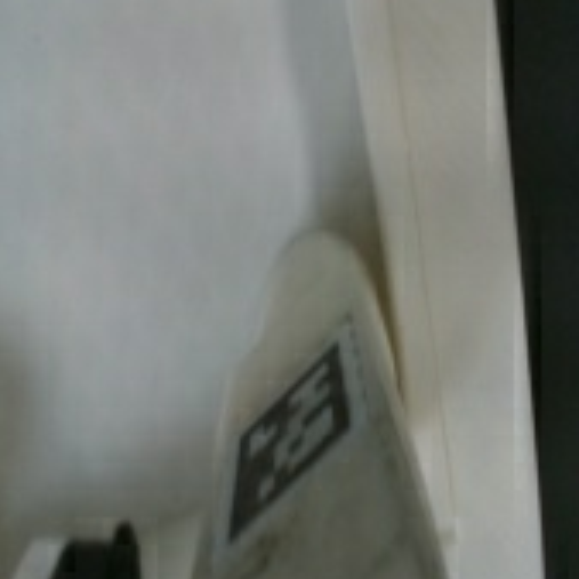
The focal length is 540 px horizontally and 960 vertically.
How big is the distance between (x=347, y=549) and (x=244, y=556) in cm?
1.6

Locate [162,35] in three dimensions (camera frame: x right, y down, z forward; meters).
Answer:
(-0.031, -0.035, 0.134)

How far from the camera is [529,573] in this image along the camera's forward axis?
12.9 cm

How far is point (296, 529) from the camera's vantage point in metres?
0.07

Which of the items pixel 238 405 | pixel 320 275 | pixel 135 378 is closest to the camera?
pixel 238 405

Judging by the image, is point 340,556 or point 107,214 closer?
point 340,556

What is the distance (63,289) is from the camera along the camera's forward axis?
5.71 inches

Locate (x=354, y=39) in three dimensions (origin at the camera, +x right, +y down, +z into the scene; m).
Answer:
(0.014, -0.030, 0.113)

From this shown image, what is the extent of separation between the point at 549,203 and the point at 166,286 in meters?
0.10

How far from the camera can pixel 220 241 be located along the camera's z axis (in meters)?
0.14

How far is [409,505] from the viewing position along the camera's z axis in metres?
0.06

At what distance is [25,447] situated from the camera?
0.501ft

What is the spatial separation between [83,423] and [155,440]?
0.063ft

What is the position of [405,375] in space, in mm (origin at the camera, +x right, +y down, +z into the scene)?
(26, 11, 121)

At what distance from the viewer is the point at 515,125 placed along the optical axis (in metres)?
0.14

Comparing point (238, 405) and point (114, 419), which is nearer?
point (238, 405)

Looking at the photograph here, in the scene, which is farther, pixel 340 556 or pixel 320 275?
pixel 320 275

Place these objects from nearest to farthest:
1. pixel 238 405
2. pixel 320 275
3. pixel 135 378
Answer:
pixel 238 405 < pixel 320 275 < pixel 135 378

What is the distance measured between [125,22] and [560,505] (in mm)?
142

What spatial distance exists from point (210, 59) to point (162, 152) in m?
0.02

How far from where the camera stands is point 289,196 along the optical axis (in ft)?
0.46

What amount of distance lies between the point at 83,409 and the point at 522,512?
114mm

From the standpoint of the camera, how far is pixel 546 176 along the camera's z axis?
0.14 metres
